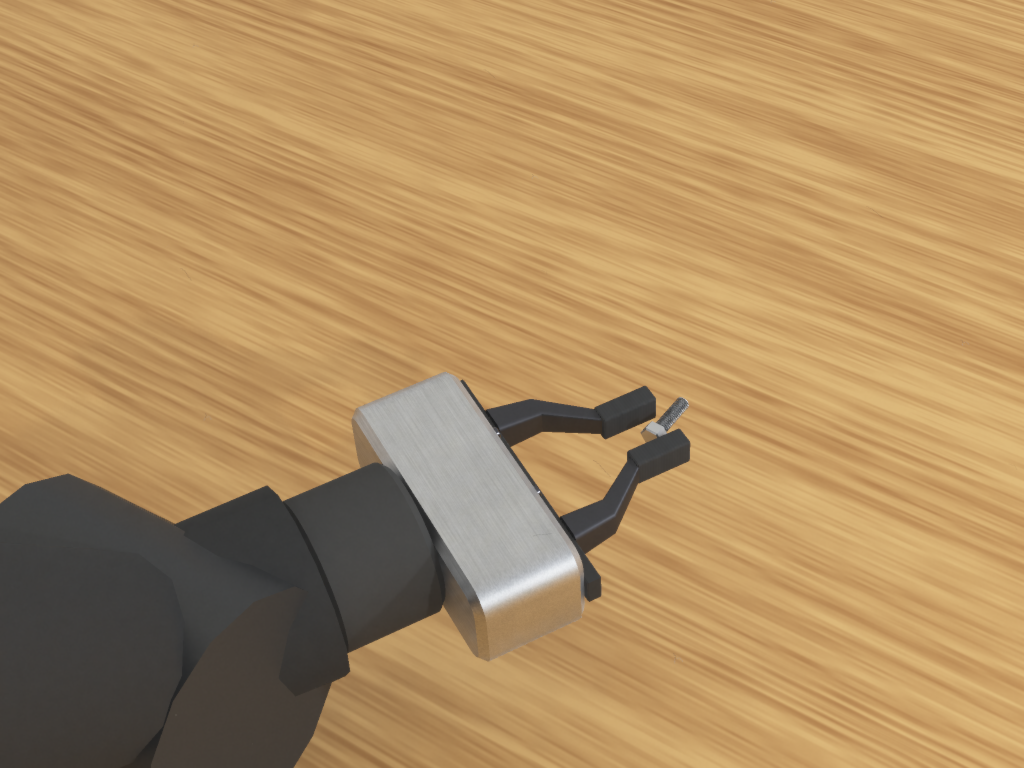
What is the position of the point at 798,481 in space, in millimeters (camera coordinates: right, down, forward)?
(134, 46, 872)

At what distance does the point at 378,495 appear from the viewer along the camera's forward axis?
69.6cm

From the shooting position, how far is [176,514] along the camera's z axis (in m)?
0.858

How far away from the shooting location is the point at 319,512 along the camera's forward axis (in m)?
0.692

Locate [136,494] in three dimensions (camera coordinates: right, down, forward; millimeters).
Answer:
(-175, 51, 869)

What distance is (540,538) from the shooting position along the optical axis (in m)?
0.691

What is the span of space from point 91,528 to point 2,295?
35.8 cm

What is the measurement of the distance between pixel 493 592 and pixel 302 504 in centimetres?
8.0

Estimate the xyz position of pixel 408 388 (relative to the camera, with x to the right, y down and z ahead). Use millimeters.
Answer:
(-41, 2, 747)

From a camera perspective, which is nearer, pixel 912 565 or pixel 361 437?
pixel 361 437

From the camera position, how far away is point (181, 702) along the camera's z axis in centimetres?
62.5

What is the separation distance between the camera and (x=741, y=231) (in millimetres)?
1037

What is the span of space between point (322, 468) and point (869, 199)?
1.223 ft

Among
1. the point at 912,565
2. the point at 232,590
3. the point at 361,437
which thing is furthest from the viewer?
the point at 912,565

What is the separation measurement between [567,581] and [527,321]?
0.304 m

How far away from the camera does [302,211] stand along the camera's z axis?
1.057 meters

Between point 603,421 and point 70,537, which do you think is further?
point 603,421

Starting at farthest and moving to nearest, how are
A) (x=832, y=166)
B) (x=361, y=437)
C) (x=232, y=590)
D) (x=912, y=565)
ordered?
(x=832, y=166)
(x=912, y=565)
(x=361, y=437)
(x=232, y=590)

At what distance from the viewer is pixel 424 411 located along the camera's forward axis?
73.6 cm

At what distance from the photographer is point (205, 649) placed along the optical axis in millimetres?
627

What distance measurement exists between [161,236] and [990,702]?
0.522 metres

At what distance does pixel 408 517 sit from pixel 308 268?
34.7 centimetres
